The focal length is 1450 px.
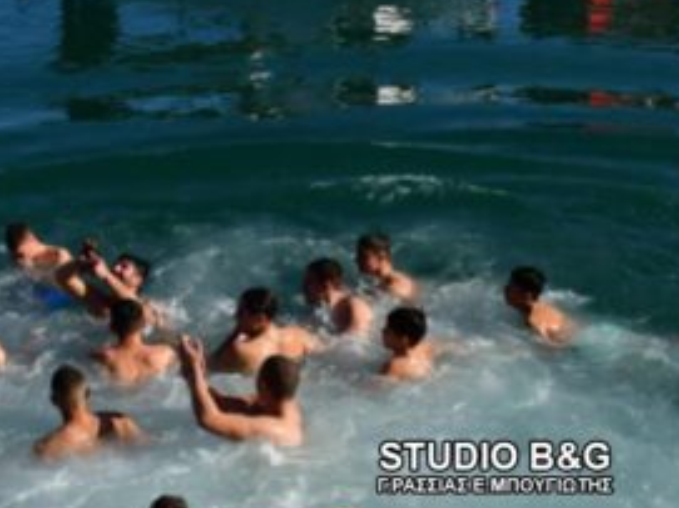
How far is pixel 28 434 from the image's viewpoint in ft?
38.2

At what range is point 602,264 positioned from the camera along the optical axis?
14.6 meters

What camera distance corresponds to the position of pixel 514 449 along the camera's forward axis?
11388mm

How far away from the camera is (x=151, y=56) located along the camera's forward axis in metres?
22.6

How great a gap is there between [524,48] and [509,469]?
12.1m

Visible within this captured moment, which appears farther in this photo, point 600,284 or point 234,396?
point 600,284

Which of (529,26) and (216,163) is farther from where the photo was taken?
(529,26)

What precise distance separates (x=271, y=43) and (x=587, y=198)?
8469 mm

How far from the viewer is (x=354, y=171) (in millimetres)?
16926

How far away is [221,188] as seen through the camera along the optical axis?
54.3 feet

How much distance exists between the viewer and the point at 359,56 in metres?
22.1

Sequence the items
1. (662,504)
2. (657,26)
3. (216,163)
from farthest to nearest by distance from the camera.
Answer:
(657,26)
(216,163)
(662,504)

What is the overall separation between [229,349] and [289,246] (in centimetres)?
303

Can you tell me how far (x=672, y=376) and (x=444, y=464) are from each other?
234 cm

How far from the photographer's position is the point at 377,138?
17.9 metres

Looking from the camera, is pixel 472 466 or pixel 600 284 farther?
pixel 600 284

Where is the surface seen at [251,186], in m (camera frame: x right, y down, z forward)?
(-1.01, -0.77, 16.57)

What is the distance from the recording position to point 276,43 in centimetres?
2308

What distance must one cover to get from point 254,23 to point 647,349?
43.5 ft

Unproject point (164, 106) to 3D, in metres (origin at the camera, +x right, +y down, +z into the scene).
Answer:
(-2.40, -2.02, 19.77)

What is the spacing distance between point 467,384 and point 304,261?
3.08m

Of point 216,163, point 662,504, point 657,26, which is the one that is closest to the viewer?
point 662,504

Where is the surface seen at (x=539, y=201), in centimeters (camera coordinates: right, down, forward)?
(218, -58, 1598)
